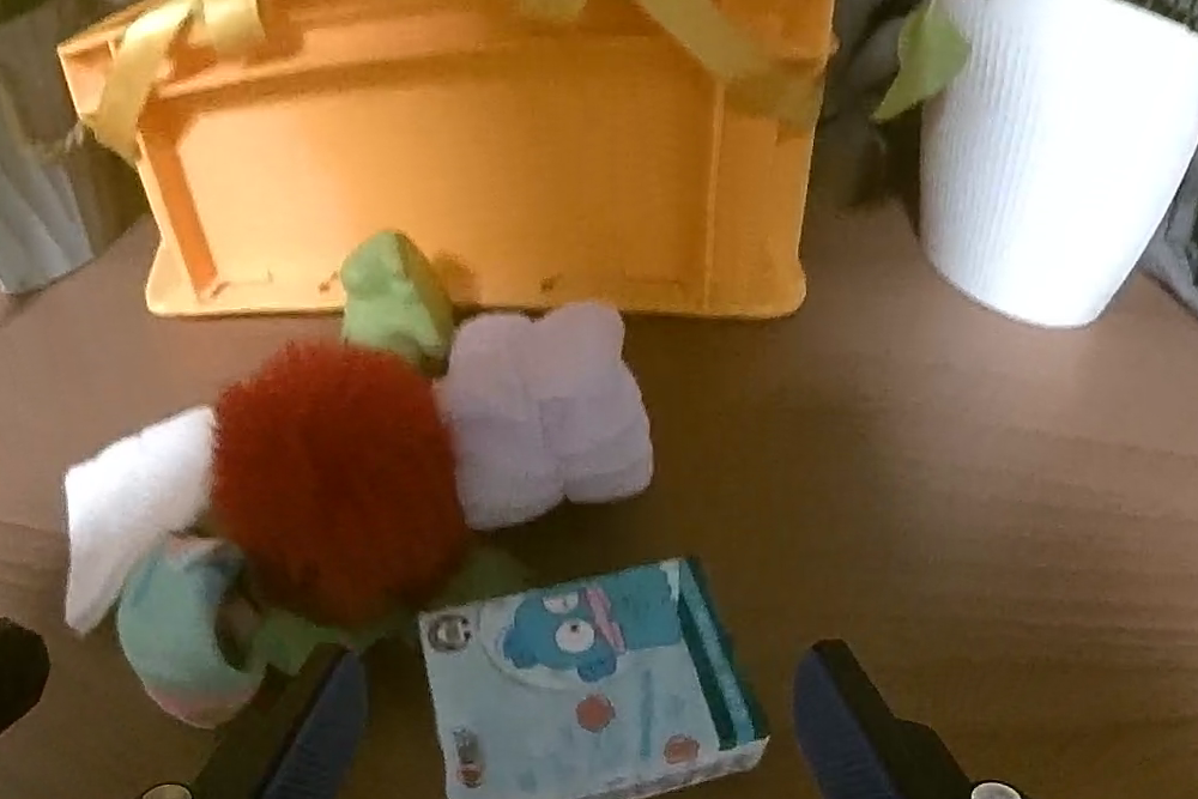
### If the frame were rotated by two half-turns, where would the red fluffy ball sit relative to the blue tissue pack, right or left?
left

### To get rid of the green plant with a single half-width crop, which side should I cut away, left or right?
right

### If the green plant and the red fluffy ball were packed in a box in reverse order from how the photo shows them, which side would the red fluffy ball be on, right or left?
right

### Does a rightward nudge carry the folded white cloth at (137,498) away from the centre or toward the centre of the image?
toward the centre

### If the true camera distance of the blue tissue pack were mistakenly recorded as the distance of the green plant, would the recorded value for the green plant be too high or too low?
too low

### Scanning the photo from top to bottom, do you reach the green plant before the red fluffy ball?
yes

